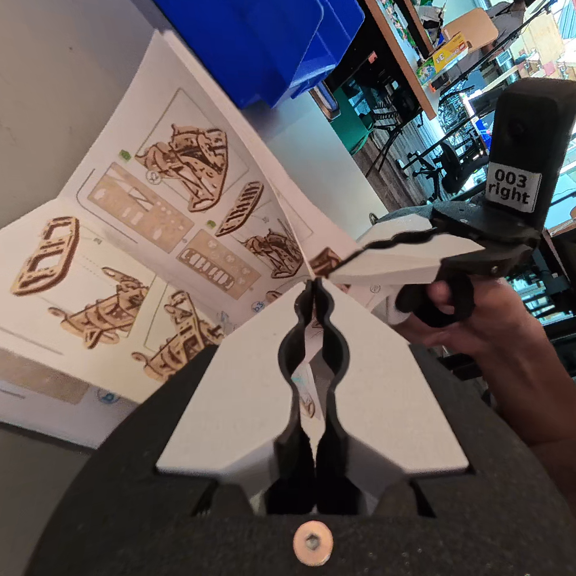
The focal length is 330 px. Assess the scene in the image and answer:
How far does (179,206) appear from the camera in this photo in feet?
0.490

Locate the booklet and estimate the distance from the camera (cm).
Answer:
(131, 265), 16.0 cm

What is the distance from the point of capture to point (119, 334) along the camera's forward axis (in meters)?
0.147

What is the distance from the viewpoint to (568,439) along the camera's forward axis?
27.7cm

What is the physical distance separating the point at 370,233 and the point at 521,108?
116 millimetres

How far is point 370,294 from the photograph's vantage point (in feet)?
0.623

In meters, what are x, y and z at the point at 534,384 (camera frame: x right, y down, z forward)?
(0.244, 0.095, 0.292)

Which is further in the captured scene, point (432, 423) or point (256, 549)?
point (432, 423)

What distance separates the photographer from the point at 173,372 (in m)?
0.153

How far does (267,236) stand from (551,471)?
336mm

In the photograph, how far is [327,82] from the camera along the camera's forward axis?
1.481 meters

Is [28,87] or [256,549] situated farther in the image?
[28,87]

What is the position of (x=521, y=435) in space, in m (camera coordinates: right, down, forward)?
(0.245, 0.154, 0.305)

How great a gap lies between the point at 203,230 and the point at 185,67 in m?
0.060

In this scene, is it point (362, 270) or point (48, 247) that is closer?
point (48, 247)

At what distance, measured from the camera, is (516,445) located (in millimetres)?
61

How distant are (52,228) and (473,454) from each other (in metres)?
0.176

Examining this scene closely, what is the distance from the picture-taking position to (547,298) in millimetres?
1794
